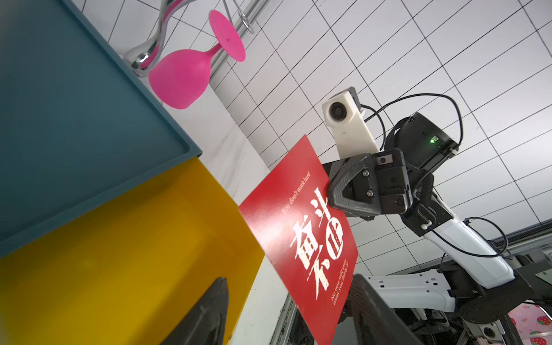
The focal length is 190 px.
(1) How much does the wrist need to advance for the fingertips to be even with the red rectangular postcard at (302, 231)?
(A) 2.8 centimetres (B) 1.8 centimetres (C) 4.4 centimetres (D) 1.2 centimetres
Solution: C
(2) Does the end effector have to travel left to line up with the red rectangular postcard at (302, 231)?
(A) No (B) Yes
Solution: A
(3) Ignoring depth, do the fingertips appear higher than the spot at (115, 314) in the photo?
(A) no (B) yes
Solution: B
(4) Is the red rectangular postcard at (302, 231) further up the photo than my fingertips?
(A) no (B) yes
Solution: B
